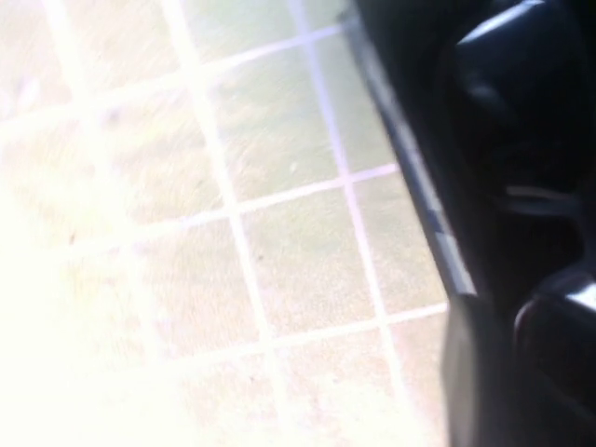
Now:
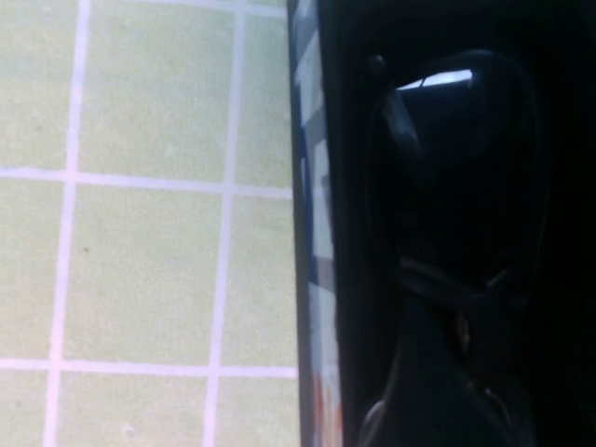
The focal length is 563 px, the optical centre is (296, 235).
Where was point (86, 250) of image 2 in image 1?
[260, 258]
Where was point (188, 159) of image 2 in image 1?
[309, 167]
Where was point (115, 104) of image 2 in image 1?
[244, 147]
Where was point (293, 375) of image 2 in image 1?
[446, 308]
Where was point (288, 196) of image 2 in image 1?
[393, 169]
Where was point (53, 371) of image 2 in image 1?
[267, 349]
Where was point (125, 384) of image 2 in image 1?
[320, 346]
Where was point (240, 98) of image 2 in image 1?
[332, 105]
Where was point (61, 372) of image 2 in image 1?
[273, 349]
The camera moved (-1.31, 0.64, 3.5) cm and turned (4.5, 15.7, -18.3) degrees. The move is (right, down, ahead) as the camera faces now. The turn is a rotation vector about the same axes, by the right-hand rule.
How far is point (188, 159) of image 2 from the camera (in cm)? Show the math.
Match in image 1: (309, 167)
Lens distortion: small
Corrected for the turn = (309, 167) rotated by (-4.5, -15.7, 18.3) degrees = (169, 193)
Disparity in y = 193 - 159 = 34 px
Pixels from centre = 193 - 235 = -42 px
Depth = (focal length * move down - pixels from centre * move ahead) / disparity = (563 * 0.64 - (-42) * 3.5) / 34 = (360.32 - (-147)) / 34 = 507.32 / 34 = 14.9 cm
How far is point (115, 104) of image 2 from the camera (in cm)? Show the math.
Match in image 1: (244, 147)
Lens distortion: small
Corrected for the turn = (244, 147) rotated by (-4.5, -15.7, 18.3) degrees = (110, 150)
Disparity in y = 150 - 104 = 46 px
Pixels from centre = 150 - 235 = -85 px
Depth = (focal length * move down - pixels from centre * move ahead) / disparity = (563 * 0.64 - (-85) * 3.5) / 46 = (360.32 - (-297.5)) / 46 = 657.82 / 46 = 14.3 cm
